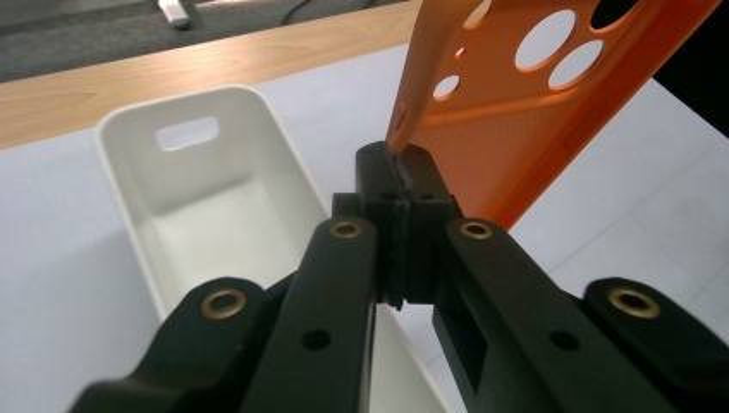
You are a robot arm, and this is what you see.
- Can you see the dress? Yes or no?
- No.
